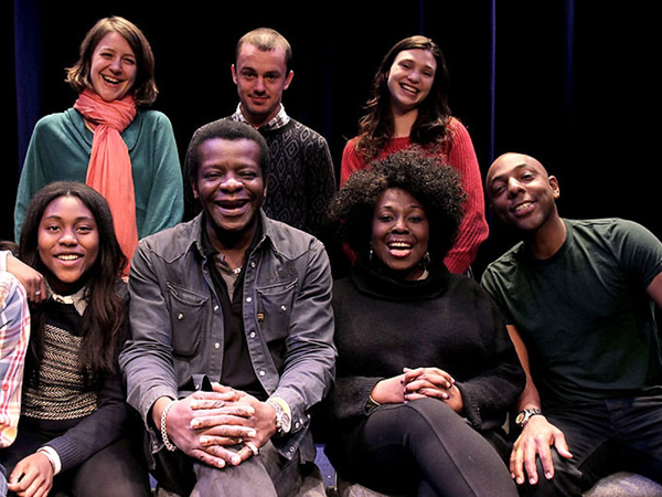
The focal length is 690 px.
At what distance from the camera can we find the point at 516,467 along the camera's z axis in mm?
2114

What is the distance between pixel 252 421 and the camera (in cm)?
181

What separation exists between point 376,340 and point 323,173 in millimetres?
916

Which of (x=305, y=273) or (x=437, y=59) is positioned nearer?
(x=305, y=273)

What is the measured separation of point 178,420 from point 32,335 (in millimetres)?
637

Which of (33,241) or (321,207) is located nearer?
(33,241)

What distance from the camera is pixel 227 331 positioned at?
2137mm

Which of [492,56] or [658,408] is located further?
[492,56]

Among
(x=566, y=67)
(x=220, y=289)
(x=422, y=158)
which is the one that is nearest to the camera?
(x=220, y=289)

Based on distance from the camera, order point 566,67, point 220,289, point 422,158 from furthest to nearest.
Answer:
point 566,67, point 422,158, point 220,289

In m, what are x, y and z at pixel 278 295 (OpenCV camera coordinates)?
(-0.17, 0.15, 2.18)

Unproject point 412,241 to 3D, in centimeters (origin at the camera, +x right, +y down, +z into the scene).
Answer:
(27, -2, 238)

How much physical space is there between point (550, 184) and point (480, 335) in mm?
730

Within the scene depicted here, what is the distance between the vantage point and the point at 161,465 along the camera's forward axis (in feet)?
6.25

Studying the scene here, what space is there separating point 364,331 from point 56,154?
1.47 m

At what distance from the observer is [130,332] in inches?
84.6

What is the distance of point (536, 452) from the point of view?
2.16m

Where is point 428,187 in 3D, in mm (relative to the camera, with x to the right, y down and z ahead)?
(343, -217, 2484)

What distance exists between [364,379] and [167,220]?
1.05 meters

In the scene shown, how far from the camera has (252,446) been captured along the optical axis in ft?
5.91

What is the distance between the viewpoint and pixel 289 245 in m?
2.28

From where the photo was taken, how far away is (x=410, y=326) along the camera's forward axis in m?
2.27

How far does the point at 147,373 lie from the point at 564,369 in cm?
146
